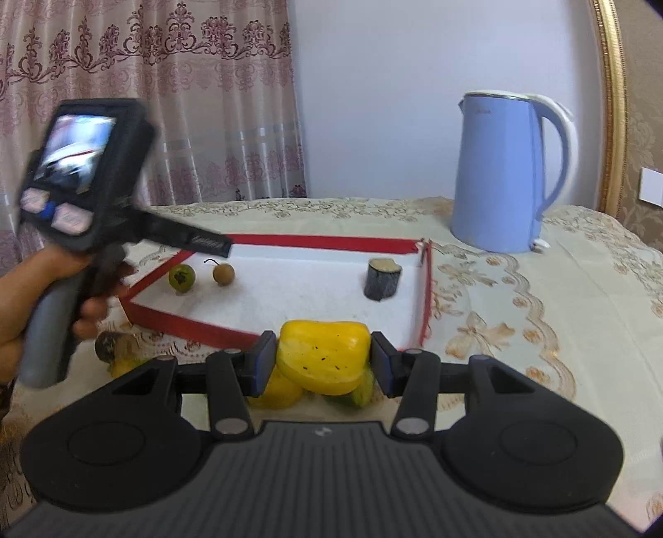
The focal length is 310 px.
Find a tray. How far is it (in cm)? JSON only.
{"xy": [286, 277], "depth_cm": 37.1}
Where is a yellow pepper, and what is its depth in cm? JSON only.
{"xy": [323, 357], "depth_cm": 12.6}
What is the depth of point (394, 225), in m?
0.506
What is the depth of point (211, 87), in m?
0.981
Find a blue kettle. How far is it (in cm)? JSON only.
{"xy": [500, 202], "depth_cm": 37.2}
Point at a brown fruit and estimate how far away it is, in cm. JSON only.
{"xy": [224, 273], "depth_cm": 35.4}
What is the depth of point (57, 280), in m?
0.137
